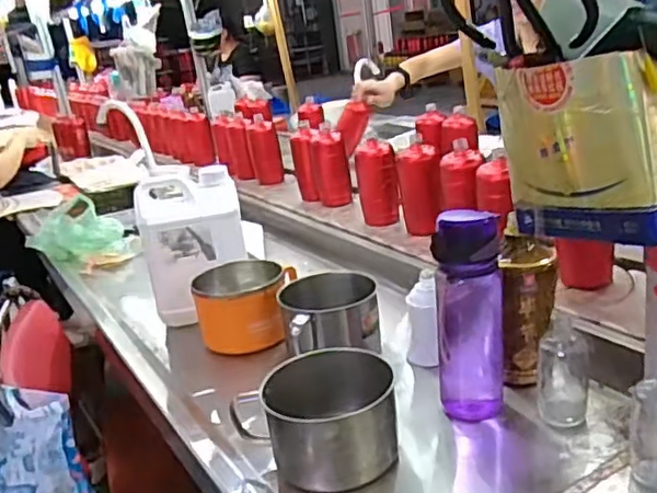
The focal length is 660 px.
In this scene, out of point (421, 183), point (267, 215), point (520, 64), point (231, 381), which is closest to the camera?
point (520, 64)

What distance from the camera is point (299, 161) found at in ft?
5.183

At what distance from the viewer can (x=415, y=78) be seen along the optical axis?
6.616 ft

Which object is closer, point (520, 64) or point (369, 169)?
point (520, 64)

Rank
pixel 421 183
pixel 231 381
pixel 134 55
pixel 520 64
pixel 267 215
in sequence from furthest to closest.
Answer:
pixel 134 55 > pixel 267 215 > pixel 421 183 > pixel 231 381 > pixel 520 64

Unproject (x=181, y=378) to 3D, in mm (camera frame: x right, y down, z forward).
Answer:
(-206, 185, 938)

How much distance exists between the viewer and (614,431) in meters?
0.675

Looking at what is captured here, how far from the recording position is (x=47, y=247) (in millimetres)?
1430

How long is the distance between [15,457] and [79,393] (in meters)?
0.374

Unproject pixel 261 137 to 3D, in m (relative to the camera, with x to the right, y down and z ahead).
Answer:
(-0.182, -0.297, 1.802)

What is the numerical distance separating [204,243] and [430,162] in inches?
17.52

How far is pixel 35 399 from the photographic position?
2.656ft

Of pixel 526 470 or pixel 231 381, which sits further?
pixel 231 381

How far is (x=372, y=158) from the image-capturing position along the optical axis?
1.305m

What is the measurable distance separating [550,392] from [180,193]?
0.596m

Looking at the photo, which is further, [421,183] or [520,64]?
[421,183]

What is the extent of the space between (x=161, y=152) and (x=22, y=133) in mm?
440

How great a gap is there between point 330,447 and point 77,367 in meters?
0.790

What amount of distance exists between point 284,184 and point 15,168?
3.091 feet

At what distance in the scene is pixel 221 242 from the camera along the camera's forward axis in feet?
3.365

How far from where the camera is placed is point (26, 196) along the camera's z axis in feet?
6.693

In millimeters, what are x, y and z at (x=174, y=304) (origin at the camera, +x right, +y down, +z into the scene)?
(-233, 87, 1014)

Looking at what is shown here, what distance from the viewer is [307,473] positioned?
659mm
